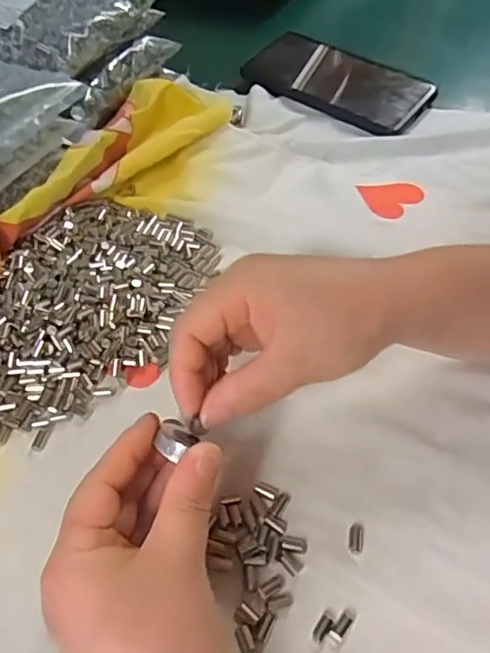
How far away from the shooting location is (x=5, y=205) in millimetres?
379

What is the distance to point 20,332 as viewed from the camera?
34.4 centimetres

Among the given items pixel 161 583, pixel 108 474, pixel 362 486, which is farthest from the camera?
pixel 362 486

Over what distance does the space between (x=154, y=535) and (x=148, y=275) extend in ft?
0.654

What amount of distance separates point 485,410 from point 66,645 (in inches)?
9.44

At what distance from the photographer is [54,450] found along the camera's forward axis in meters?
0.312

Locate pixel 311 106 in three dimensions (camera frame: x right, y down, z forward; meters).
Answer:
(0.057, -0.193, 0.499)

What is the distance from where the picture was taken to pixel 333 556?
0.283m

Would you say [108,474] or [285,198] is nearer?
[108,474]

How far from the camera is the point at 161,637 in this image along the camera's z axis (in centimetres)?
20.6

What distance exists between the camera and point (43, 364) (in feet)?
1.109

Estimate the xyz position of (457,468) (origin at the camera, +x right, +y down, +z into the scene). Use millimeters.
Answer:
(107, 71, 308)

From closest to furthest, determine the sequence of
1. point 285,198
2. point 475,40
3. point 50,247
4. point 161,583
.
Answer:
1. point 161,583
2. point 50,247
3. point 285,198
4. point 475,40

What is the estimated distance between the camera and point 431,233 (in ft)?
1.361

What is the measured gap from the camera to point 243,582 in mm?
273

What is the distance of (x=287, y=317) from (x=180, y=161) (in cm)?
25.0

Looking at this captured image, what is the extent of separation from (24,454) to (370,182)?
31.3 cm

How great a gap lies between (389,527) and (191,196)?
264 mm

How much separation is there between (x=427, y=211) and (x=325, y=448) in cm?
20.4

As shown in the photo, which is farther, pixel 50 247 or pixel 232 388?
pixel 50 247

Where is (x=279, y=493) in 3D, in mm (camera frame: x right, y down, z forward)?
(17, 85, 300)

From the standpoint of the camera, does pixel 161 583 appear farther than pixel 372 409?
No

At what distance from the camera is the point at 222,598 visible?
27.0 cm
